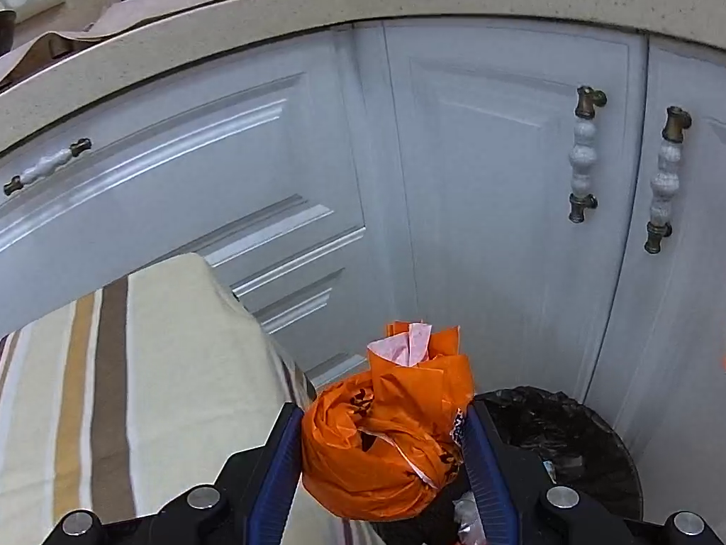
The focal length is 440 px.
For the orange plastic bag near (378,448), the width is 41 millimetres.
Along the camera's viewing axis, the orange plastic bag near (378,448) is 98 millimetres out.
